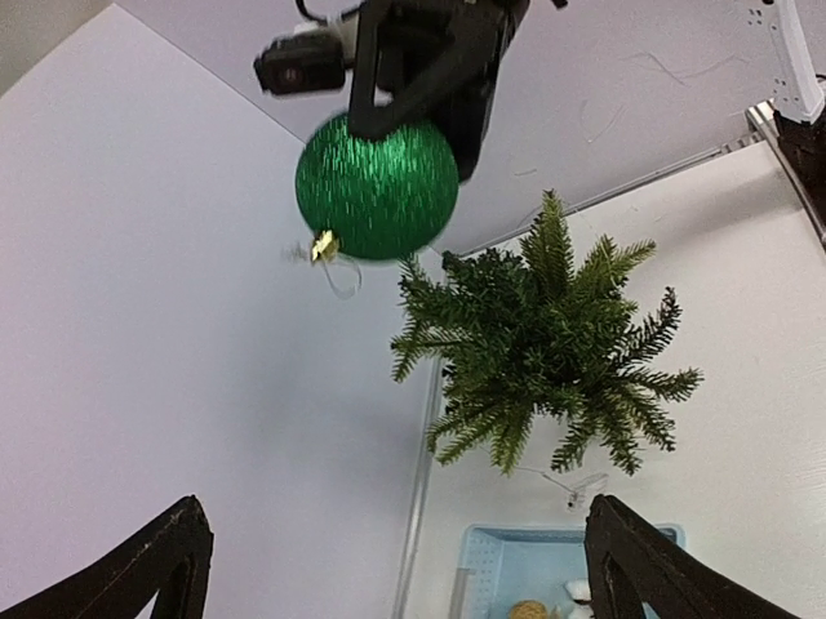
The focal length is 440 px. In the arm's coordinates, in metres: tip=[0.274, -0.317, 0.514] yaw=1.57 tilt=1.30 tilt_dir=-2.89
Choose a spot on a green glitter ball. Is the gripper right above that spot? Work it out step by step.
Green glitter ball: at (385, 194)
Going straight down, the gripper lands at: (700, 569)
Offset right in the image ≈ 0.004 m
Offset up in the image ≈ 0.119 m
Image right, in the arm's axes = (cos(yaw), sin(yaw)) = (cos(1.57), sin(1.57)) = (0.001, 1.000)
Image up, in the arm's axes = (-sin(yaw), cos(yaw)) = (-1.000, 0.001)
Move = offset right × image right + offset up × image up = 0.004 × (0.001, 1.000) + 0.119 × (-1.000, 0.001) = (-0.119, 0.004) m
Target = tip + move = (0.274, -0.317) + (-0.119, 0.004) = (0.155, -0.313) m
Distance to move = √((-0.119)² + 0.004²) = 0.119 m
Lined up (within 0.02 m)? 0.119 ≥ 0.02, so no
